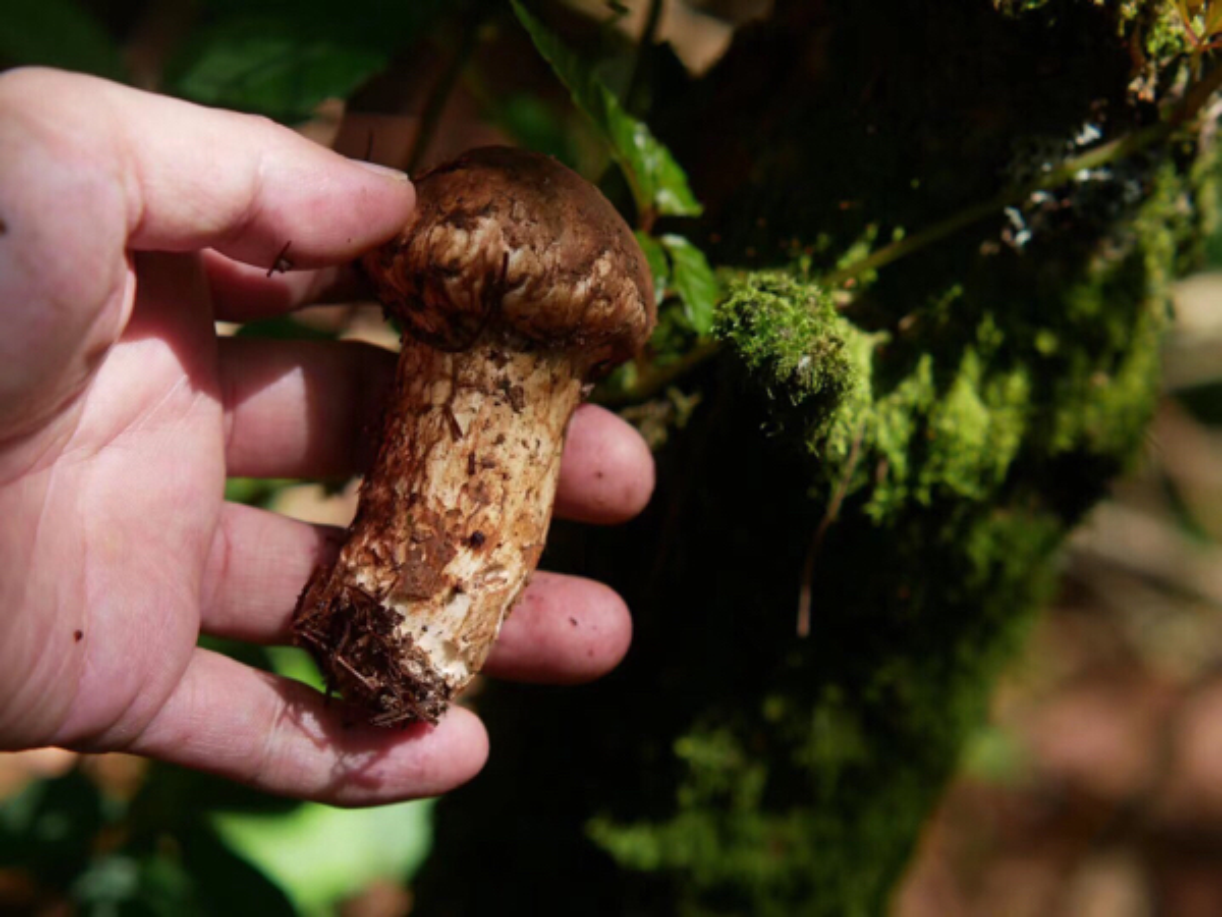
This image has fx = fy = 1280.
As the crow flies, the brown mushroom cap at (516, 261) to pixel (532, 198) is 12 mm.
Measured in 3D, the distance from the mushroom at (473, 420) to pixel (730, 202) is 78 mm.
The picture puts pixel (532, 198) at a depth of 214 mm.
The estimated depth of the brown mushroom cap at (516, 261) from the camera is 212 mm.
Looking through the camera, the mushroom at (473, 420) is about 226 mm away.
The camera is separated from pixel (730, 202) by 265 mm.
